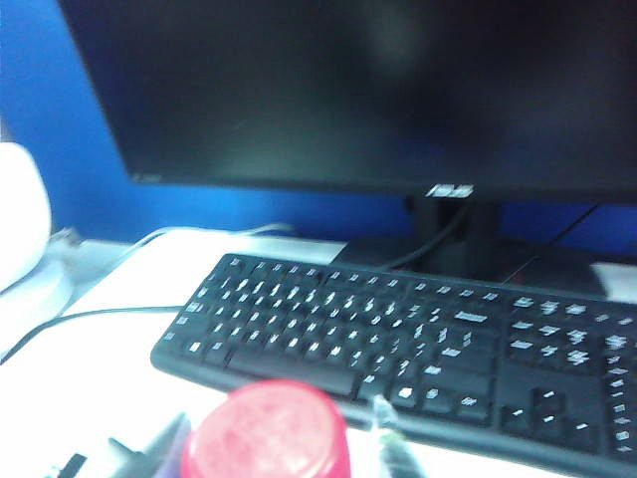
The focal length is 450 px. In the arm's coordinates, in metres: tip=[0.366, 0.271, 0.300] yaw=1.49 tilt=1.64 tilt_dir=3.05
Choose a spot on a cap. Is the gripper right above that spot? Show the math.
Cap: pixel (269, 431)
Where the gripper would land: (282, 413)
Offset right in the image ≈ 0.000 m
Offset up in the image ≈ -0.011 m
Image right, in the arm's axes = (cos(yaw), sin(yaw)) = (cos(1.49), sin(1.49)) = (0.081, 0.997)
Image up, in the arm's axes = (-sin(yaw), cos(yaw)) = (-0.997, 0.081)
Move = offset right × image right + offset up × image up = 0.000 × (0.081, 0.997) + (-0.011) × (-0.997, 0.081) = (0.011, -0.001) m
New position = tip + move = (0.366, 0.271) + (0.011, -0.001) = (0.377, 0.270) m
Length of the move = √(0.011² + (-0.001)²) = 0.011 m
Lined up (within 0.02 m)? 0.011 < 0.02, so yes
